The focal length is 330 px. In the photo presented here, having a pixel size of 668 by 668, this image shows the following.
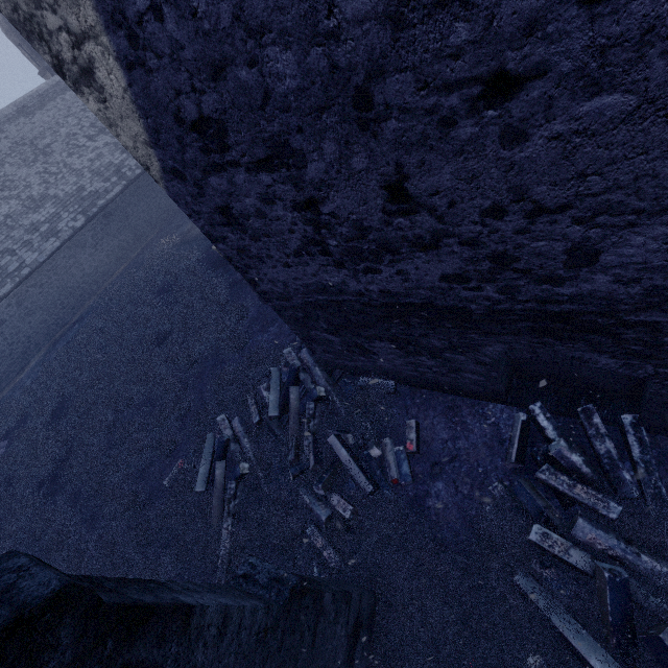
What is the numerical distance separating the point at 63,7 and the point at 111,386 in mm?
10272

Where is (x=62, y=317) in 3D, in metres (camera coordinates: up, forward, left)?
(0.91, 18.73, 15.25)

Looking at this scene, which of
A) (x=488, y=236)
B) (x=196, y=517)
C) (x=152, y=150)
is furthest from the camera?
(x=196, y=517)

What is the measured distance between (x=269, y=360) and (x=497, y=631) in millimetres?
5873

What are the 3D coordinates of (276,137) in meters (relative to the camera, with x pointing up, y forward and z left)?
(1.63, 2.77, 0.48)

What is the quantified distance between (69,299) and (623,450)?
2394 cm

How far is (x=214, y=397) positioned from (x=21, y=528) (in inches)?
248

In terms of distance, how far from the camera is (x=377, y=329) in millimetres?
4711

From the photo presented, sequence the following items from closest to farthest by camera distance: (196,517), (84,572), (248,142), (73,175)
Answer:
(248,142) → (196,517) → (84,572) → (73,175)

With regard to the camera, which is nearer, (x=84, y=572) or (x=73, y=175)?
(x=84, y=572)

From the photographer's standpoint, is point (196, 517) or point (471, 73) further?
point (196, 517)

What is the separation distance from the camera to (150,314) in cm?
1292

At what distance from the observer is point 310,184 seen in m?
3.02

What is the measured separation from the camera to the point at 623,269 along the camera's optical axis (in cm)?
241

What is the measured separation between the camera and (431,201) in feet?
8.55

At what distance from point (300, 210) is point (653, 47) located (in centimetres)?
259

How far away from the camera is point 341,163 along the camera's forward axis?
2682 mm

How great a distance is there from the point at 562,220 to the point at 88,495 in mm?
11115

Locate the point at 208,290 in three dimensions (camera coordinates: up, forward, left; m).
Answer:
(1.49, 11.47, 4.32)

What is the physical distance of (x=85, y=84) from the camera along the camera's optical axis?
329 centimetres

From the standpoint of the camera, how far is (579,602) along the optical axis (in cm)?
322

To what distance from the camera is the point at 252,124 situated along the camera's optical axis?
2.78 meters

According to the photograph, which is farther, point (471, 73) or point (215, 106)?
point (215, 106)
